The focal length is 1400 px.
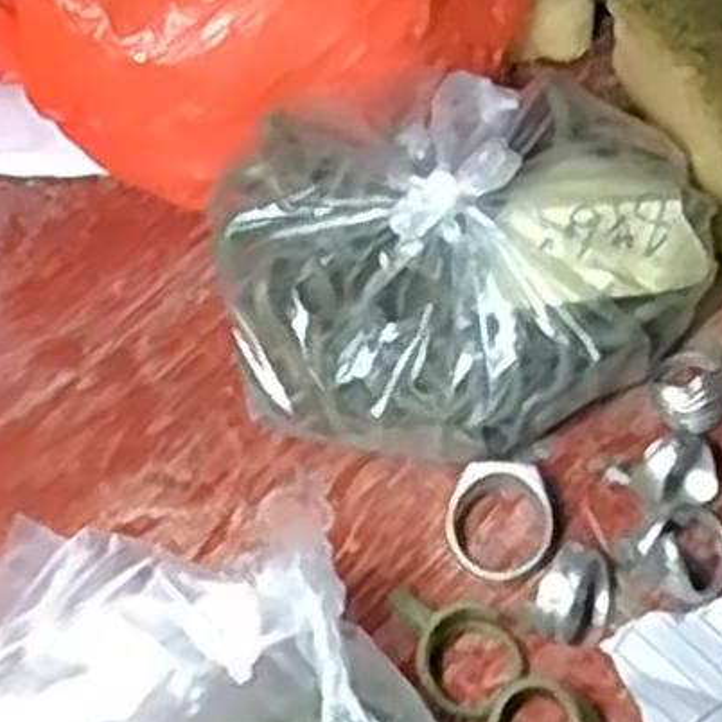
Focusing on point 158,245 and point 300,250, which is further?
point 158,245

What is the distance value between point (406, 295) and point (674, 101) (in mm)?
120

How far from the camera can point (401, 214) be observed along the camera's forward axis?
357 mm

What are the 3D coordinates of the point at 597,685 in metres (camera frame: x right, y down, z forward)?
(0.056, 0.076, 0.340)

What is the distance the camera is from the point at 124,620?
0.971ft

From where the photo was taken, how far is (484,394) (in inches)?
14.05

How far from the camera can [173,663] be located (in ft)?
0.969

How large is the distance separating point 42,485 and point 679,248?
0.601 ft

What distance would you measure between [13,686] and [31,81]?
7.24 inches

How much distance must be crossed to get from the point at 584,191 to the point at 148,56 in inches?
4.95

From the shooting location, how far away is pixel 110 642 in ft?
0.965

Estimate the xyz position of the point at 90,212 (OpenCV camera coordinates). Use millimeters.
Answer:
(-85, -47, 445)

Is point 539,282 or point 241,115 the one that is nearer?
point 539,282

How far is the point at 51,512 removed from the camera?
0.382 metres

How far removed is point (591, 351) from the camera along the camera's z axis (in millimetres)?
359

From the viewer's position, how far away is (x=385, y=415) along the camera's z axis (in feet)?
1.174

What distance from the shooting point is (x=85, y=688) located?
290 mm

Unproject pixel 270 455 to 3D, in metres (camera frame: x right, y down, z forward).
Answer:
(-0.025, 0.025, 0.389)

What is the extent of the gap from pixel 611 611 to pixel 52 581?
13.6 centimetres

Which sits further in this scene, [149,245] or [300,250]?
[149,245]

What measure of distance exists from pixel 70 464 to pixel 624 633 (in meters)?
0.154
